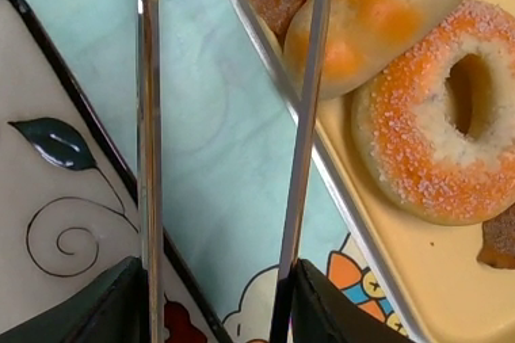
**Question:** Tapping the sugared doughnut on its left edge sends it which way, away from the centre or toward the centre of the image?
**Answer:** away from the centre

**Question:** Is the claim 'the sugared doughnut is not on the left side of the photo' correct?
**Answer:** yes

